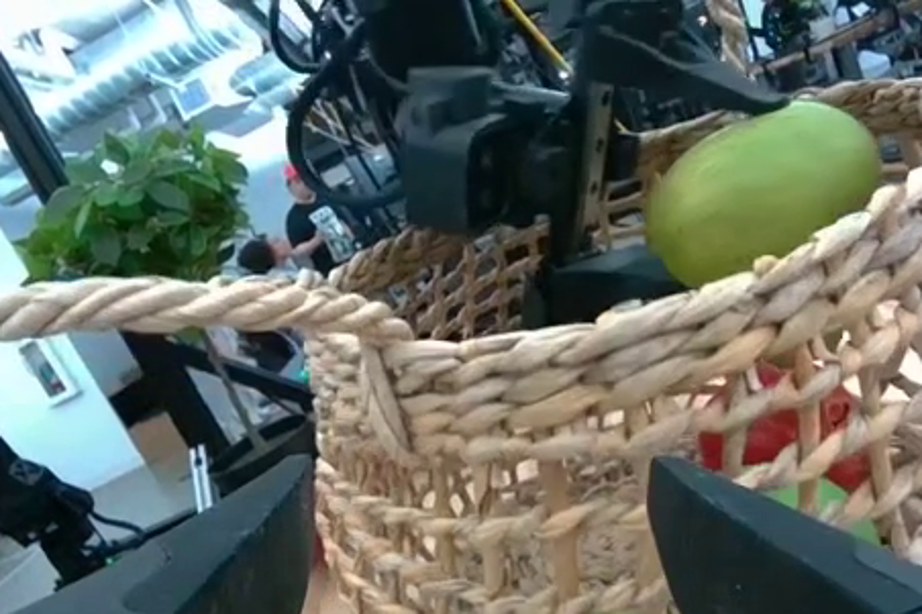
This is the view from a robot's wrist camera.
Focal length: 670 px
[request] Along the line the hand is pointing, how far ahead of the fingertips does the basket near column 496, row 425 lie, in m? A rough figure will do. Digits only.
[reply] 0.04
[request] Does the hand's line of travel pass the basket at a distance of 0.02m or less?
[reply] yes
